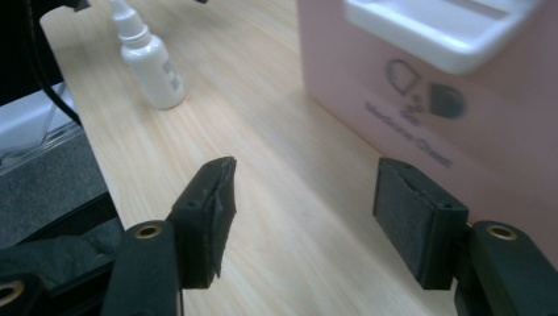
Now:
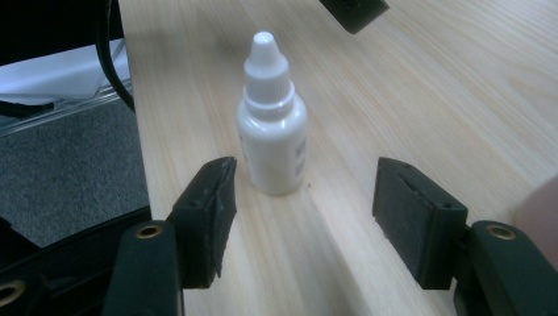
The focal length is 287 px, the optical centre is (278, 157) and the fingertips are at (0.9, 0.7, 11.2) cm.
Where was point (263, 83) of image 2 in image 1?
[125, 23]
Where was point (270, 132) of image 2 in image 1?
[142, 54]
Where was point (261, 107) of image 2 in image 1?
[129, 38]
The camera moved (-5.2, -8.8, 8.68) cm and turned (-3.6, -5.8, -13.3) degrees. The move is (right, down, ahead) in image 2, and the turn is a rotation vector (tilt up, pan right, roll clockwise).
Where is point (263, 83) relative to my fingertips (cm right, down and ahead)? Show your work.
Match in image 1: (125, 23)
Lens distortion: small
Without the rotation = (125, 23) rotated by (3.6, 5.8, 13.3) degrees = (192, -22)
Shift in y = -22 - 83 = -105 px
Pixels from centre = -22 - 157 = -179 px
Depth = (focal length * move down - pixels from centre * move ahead) / shift = (287 * (-8.8) - (-179) * 8.68) / (-105) = (-2525.6 - (-1553.72)) / (-105) = -971.88 / (-105) = 9.3 cm
Right of the camera = (x - centre x) * depth / focal length = (263 - 278) * 9.3 / 287 = -0.5 cm
Down from the camera = (y - centre y) * depth / focal length = (83 - 157) * 9.3 / 287 = -2.4 cm
Offset = (right, down, depth) - fingertips = (-0.5, -2.4, 9.3) - (0.9, 0.7, 11.2) = (-1.4, -3.1, -1.9) cm
Between the fingers? no
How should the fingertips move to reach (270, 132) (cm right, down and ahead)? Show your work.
Match in image 1: (142, 54)
Lens distortion: small
Without the rotation = (142, 54) rotated by (3.6, 5.8, 13.3) degrees = (201, 12)
Shift in y = 12 - 132 = -120 px
Pixels from centre = 12 - 157 = -145 px
Depth = (focal length * move down - pixels from centre * move ahead) / shift = (287 * (-8.8) - (-145) * 8.68) / (-120) = (-2525.6 - (-1258.6)) / (-120) = -1267 / (-120) = 10.6 cm
Right of the camera = (x - centre x) * depth / focal length = (270 - 278) * 10.6 / 287 = -0.3 cm
Down from the camera = (y - centre y) * depth / focal length = (132 - 157) * 10.6 / 287 = -0.9 cm
Offset = (right, down, depth) - fingertips = (-0.3, -0.9, 10.6) - (0.9, 0.7, 11.2) = (-1.2, -1.6, -0.6) cm
Between the fingers? maybe
